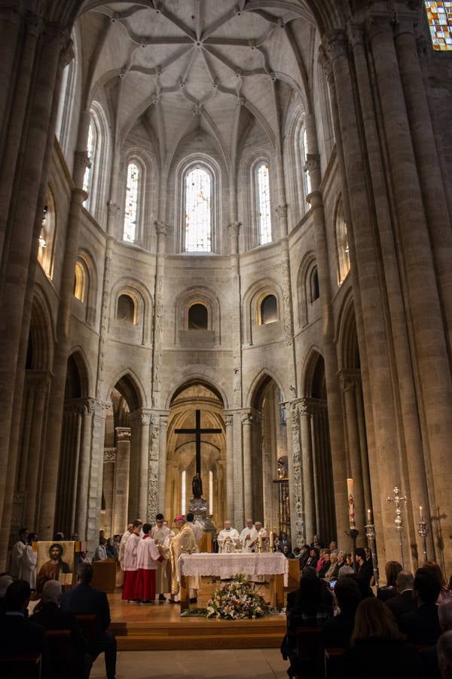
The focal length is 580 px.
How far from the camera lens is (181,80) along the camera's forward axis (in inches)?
1066

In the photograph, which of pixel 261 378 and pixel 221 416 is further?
pixel 221 416

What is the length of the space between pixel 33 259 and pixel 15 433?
4240 millimetres

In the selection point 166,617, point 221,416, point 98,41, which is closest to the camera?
point 166,617

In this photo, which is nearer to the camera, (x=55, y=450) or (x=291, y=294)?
(x=55, y=450)

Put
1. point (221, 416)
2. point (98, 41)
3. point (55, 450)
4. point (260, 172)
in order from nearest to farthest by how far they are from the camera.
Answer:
point (55, 450)
point (98, 41)
point (260, 172)
point (221, 416)

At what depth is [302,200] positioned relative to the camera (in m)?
25.0

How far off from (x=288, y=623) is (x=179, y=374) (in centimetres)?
1939

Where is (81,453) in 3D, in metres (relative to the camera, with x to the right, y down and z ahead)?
(-5.31, 4.17, 21.33)

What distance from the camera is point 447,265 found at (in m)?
13.2

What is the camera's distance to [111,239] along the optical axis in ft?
82.0

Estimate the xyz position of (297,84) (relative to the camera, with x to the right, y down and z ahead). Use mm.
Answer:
(2999, -10600, 24156)

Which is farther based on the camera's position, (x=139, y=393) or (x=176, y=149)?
(x=176, y=149)

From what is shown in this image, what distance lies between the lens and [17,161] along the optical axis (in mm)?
14469

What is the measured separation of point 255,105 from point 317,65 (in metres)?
5.33

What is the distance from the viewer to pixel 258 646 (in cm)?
902

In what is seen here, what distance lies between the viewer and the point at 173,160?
94.3ft

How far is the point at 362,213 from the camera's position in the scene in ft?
47.2

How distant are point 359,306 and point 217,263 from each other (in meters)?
13.5

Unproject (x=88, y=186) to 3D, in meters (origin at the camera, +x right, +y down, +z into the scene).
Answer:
(-5.86, -6.50, 24.70)

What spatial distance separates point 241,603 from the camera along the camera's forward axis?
990 cm

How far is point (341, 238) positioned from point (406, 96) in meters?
5.92

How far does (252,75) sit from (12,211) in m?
16.5
